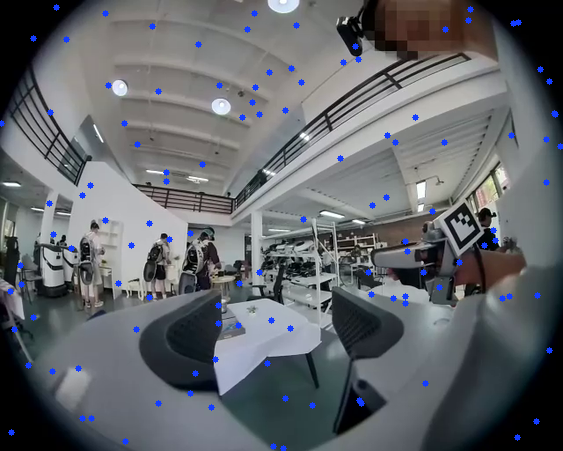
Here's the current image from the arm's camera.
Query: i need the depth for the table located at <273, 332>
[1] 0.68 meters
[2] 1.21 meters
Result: 1
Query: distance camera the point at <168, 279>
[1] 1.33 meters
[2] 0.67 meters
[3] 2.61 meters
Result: 3
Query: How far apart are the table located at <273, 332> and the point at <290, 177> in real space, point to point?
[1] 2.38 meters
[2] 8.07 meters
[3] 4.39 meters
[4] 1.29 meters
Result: 1
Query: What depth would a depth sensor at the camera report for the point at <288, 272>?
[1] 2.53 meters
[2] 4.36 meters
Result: 1
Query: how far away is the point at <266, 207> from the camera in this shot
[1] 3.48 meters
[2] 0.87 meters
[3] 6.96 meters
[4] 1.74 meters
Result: 1
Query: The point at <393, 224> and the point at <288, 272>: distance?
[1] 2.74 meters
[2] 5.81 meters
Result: 2
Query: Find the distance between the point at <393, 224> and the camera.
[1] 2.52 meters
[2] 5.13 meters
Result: 2
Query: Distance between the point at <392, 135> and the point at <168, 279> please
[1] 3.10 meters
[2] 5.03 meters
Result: 2
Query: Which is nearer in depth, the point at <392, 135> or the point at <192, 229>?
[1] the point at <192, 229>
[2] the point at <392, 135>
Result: 2
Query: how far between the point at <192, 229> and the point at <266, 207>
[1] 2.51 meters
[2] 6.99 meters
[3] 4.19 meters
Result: 3
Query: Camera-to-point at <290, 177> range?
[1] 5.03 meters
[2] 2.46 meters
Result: 2
